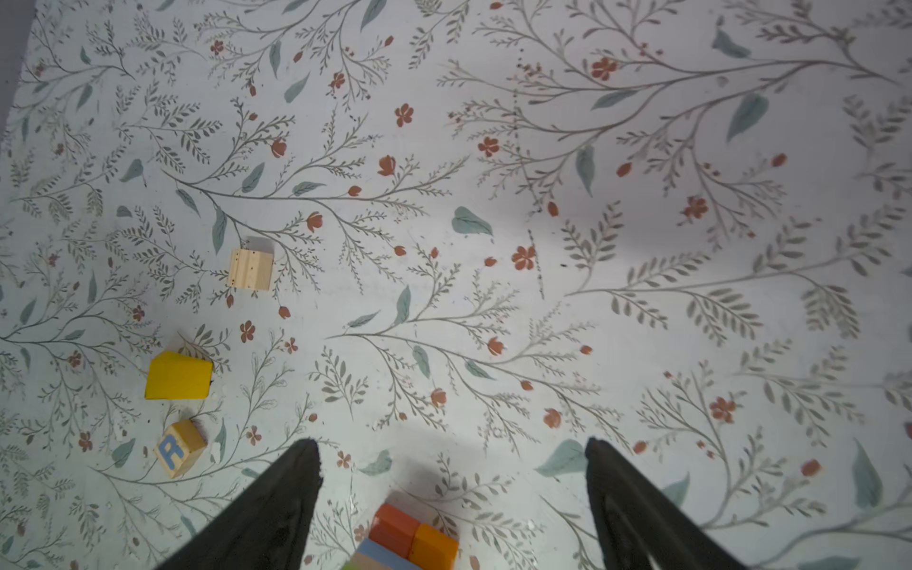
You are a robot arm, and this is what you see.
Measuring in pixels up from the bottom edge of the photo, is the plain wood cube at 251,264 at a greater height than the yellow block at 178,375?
yes
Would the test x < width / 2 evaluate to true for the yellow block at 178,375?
yes
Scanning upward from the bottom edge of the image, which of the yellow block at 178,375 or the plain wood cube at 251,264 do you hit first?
the yellow block
